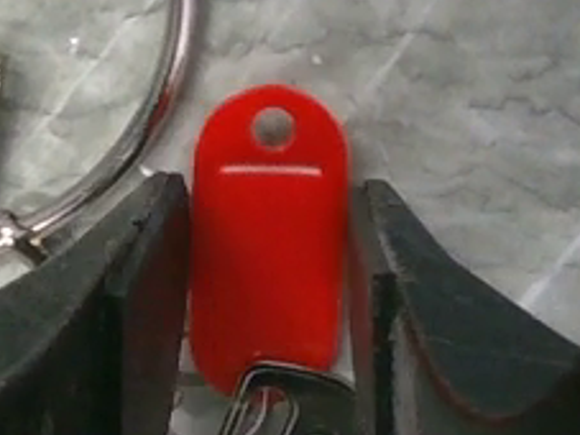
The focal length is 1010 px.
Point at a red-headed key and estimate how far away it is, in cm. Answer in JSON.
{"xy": [272, 154], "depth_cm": 14.6}
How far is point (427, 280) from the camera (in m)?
0.099
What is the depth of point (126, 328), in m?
0.097
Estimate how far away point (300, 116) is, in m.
0.147
